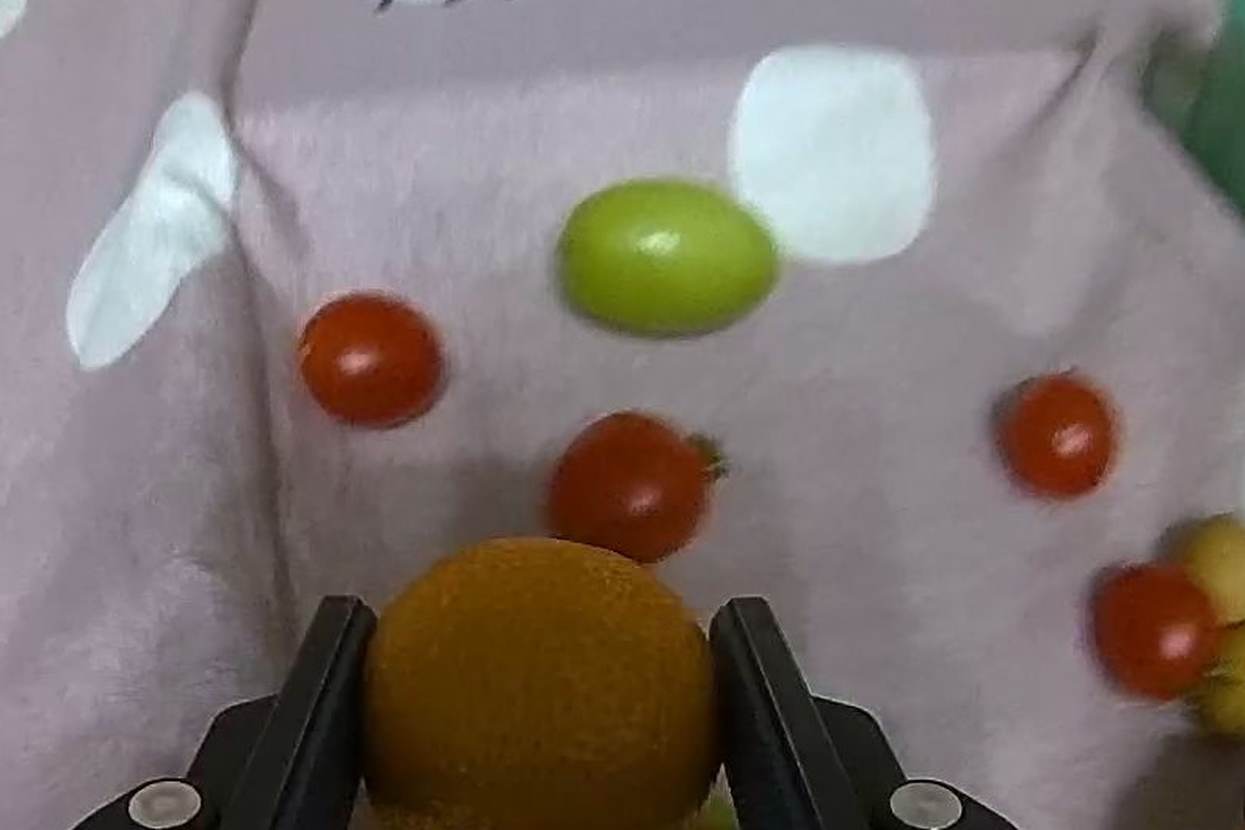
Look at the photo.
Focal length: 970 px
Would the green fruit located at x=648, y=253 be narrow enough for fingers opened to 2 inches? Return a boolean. true
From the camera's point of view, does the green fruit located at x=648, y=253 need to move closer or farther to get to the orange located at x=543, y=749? closer
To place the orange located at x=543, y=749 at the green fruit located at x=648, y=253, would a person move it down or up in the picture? up
